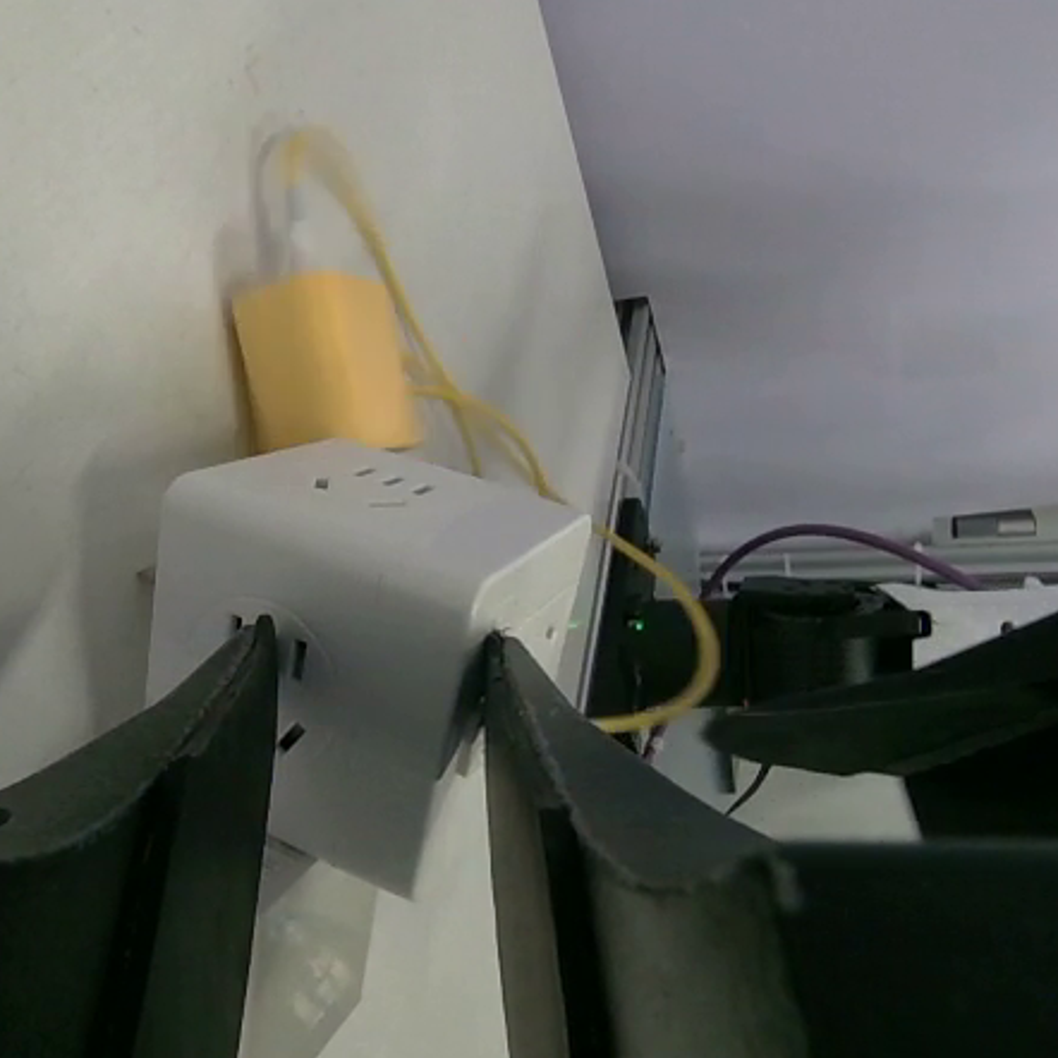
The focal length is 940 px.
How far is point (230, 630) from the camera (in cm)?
15.4
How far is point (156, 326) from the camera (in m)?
0.20
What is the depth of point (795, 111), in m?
0.57
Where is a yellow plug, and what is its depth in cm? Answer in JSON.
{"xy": [319, 341], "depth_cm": 21.1}
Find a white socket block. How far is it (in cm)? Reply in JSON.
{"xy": [384, 558], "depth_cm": 14.2}
